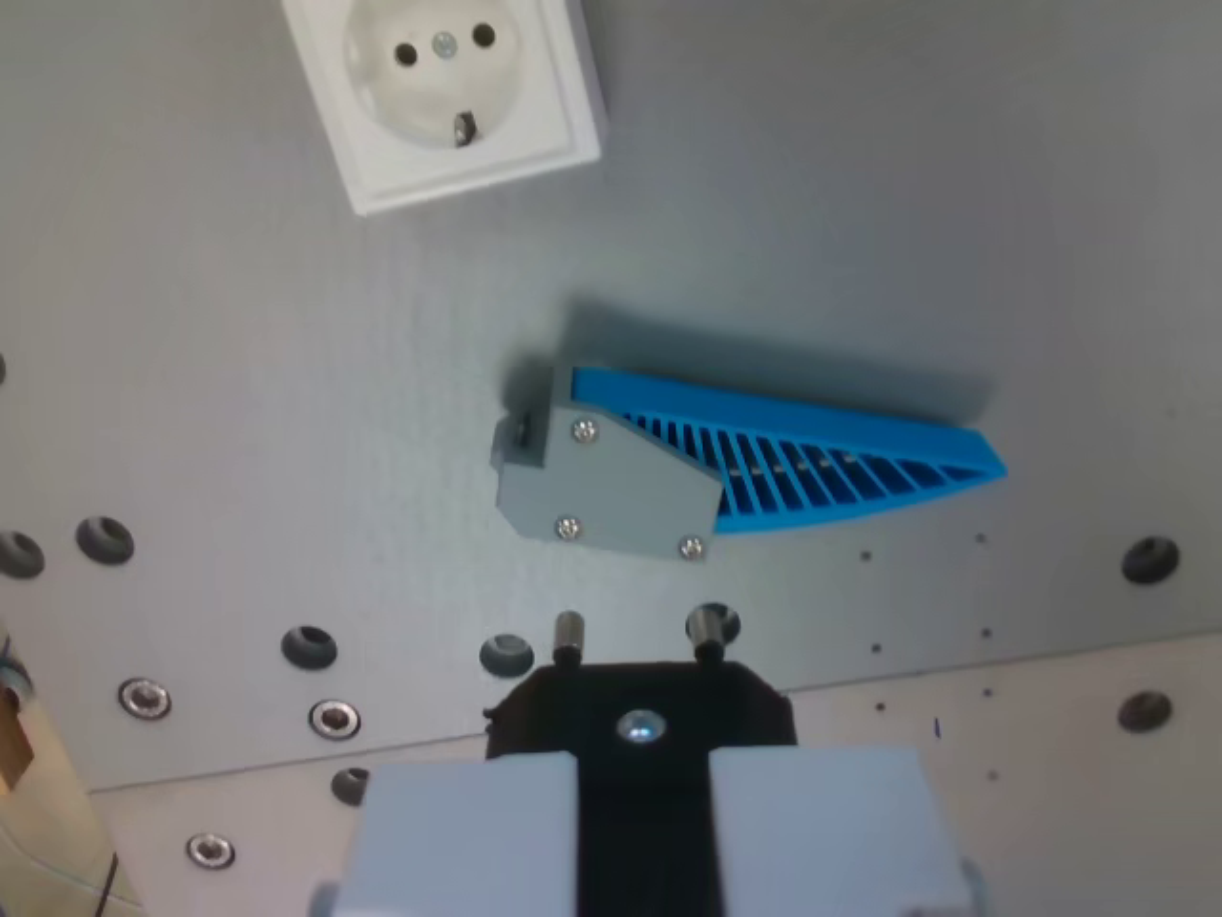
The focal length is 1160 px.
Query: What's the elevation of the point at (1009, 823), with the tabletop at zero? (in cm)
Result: ~0 cm
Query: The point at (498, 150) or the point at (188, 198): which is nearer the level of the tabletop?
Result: The point at (188, 198)
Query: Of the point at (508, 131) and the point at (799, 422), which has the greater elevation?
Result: The point at (508, 131)
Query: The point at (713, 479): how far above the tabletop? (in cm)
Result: ~4 cm
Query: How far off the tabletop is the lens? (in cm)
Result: ~32 cm
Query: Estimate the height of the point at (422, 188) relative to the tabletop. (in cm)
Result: ~5 cm
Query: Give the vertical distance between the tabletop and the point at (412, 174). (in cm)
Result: ~5 cm
